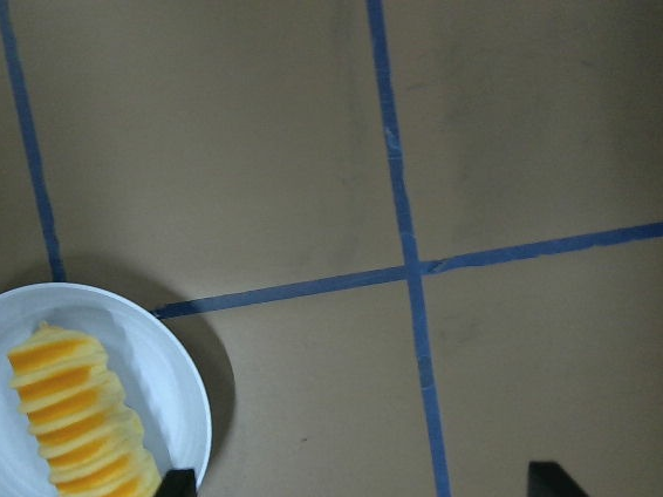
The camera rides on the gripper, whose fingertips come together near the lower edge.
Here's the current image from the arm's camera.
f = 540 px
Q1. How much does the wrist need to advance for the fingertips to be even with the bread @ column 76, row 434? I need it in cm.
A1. Close to 18.6 cm.

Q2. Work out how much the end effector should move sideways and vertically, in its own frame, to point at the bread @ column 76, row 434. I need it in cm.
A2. Move the gripper 16.9 cm left and 6.2 cm down.

